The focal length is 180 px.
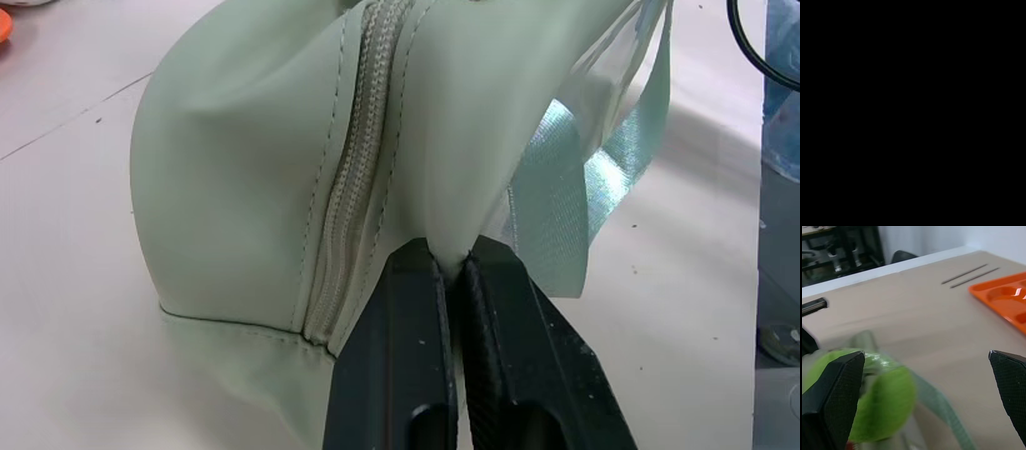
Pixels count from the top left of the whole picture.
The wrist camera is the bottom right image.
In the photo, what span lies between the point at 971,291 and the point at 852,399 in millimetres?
456

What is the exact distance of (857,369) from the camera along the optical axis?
0.288ft

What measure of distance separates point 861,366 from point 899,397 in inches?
1.13

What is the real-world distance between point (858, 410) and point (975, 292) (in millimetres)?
446

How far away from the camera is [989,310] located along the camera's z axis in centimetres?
42.2

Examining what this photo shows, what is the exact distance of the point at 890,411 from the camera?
9.7 cm

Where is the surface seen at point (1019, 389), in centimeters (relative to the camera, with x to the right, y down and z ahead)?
(4.3, 2.1, 7.6)

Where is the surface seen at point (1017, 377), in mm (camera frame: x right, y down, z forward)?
(43, 17, 77)

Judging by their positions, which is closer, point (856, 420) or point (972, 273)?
point (856, 420)

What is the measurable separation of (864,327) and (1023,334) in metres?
0.33

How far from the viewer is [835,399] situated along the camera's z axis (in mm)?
63

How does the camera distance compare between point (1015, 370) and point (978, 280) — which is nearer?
point (1015, 370)

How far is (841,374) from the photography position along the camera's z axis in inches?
2.72

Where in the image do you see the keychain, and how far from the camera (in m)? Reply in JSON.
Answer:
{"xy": [881, 396], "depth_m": 0.097}

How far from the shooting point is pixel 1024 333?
34.7 centimetres

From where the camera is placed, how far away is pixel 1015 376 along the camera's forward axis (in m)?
0.08

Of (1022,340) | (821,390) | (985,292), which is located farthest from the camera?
(985,292)

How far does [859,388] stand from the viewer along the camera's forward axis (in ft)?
0.29
